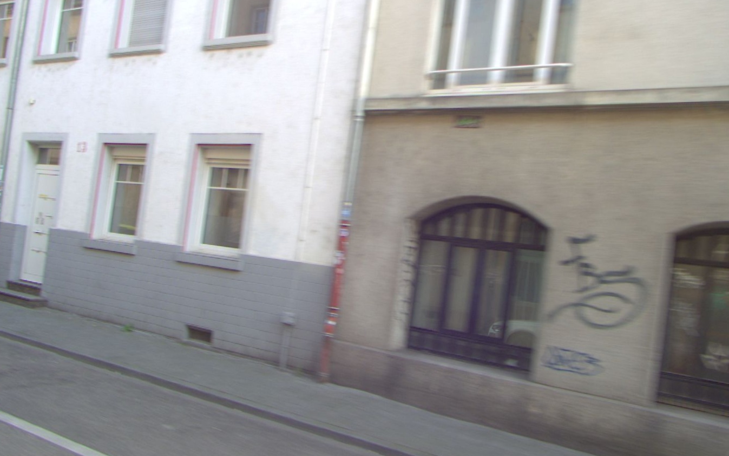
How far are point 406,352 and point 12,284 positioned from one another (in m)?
7.92

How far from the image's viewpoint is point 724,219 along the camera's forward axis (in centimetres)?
496

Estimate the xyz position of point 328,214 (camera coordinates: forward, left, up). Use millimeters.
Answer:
(7142, 480, 173)

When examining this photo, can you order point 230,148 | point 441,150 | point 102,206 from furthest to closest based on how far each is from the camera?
1. point 102,206
2. point 230,148
3. point 441,150

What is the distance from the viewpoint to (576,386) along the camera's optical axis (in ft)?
17.6

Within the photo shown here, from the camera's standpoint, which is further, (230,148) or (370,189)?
(230,148)

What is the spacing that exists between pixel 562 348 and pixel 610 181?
5.67 ft

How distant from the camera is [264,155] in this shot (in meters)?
7.73

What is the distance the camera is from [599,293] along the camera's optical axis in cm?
537

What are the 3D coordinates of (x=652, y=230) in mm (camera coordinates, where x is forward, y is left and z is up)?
(5234, -2854, -23)

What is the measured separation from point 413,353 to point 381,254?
1.26m

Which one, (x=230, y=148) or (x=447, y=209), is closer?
(x=447, y=209)

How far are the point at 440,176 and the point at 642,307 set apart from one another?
259 cm

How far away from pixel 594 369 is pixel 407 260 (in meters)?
2.48

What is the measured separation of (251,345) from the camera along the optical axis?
24.3 feet

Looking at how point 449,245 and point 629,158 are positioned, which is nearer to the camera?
point 629,158

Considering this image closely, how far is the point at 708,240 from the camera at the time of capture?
5.33 meters

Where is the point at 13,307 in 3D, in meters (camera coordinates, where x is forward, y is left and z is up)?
(9.41, 6.13, -1.35)

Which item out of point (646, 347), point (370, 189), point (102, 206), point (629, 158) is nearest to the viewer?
point (646, 347)

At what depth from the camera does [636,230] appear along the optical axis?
17.4ft

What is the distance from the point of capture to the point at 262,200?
7.67m

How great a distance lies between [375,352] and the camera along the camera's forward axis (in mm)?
6472

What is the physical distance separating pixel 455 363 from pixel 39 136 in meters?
8.73
